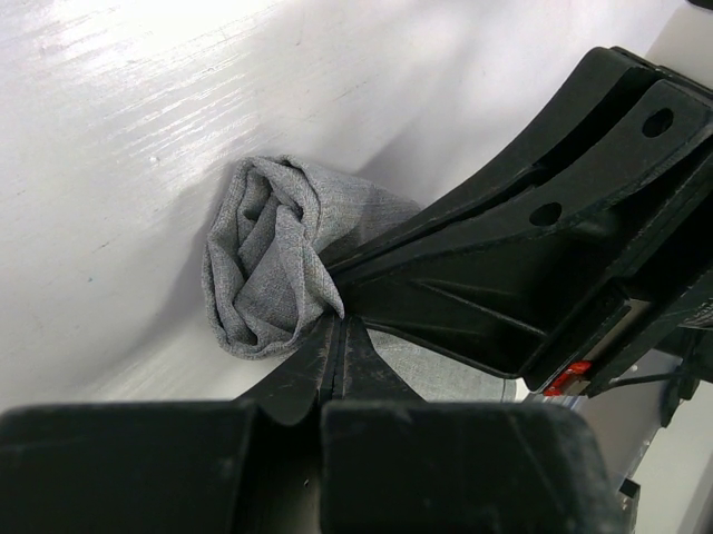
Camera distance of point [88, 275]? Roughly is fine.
Maybe 0.13 metres.
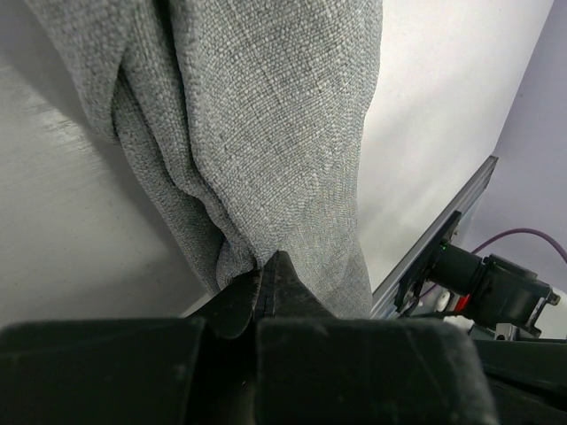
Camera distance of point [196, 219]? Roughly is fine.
Maybe 0.10 metres.
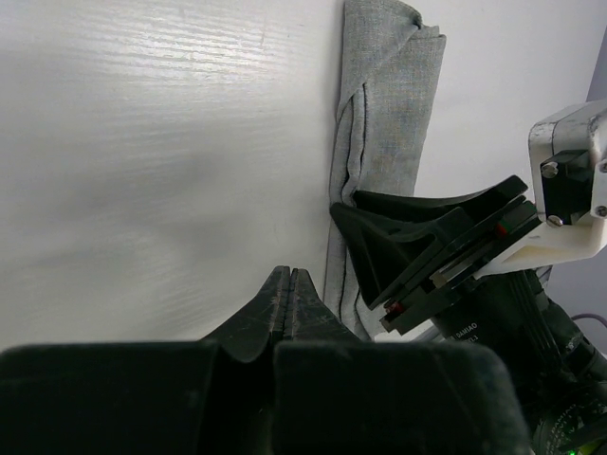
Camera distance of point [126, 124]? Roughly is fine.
Maybe 0.17 metres.
